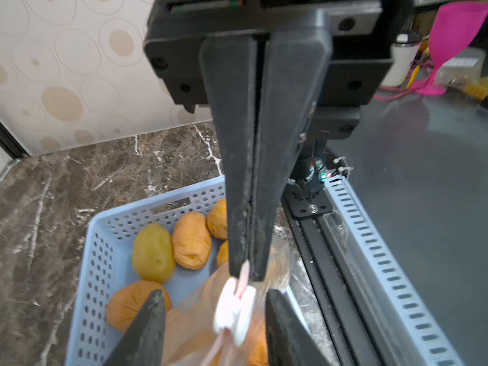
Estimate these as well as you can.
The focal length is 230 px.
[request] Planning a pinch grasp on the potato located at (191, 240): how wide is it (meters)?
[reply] 0.06m
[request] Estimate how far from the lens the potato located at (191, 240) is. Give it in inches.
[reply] 14in
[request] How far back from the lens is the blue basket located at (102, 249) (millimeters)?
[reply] 370mm
